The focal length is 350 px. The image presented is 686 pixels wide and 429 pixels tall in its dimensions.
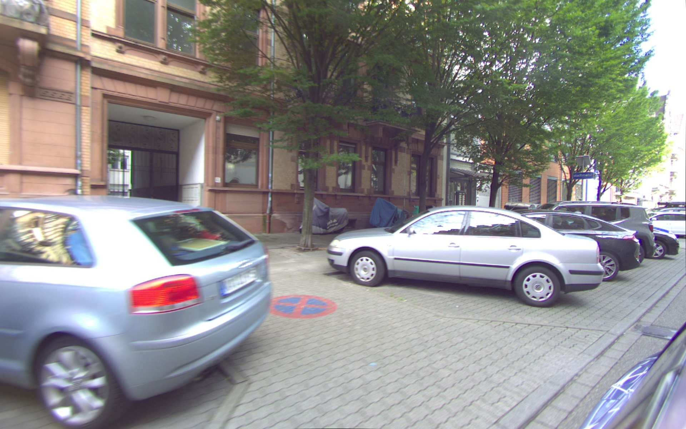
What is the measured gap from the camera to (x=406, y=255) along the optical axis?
6.03 metres

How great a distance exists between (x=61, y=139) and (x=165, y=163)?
20.9 ft

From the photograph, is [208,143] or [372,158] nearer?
[208,143]

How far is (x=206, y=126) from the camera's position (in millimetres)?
11356

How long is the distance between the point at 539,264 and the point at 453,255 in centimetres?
128

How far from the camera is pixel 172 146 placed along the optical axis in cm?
1439

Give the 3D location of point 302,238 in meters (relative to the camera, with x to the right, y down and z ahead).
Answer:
(-0.98, 0.74, 9.66)

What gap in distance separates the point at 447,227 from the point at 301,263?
10.3 feet

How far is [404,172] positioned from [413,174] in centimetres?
391

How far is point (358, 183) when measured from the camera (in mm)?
15406

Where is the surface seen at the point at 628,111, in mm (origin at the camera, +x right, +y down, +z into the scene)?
(17953, -5890, 21964)

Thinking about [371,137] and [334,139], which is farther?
[371,137]

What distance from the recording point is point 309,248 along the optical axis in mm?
9421

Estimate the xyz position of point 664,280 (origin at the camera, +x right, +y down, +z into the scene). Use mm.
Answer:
(7004, 1449, 7630)

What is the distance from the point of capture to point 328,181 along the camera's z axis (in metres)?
14.3

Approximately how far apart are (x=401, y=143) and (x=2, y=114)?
14029 millimetres

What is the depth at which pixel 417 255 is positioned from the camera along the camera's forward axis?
5984 mm

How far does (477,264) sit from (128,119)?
12.1m

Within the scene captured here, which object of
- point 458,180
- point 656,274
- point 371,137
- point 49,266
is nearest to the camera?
point 49,266

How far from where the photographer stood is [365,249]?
625 cm

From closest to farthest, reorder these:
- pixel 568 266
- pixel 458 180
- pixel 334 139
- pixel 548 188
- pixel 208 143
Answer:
pixel 568 266 → pixel 208 143 → pixel 334 139 → pixel 458 180 → pixel 548 188

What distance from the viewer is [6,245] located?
2.49 meters

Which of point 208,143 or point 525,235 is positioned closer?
point 525,235
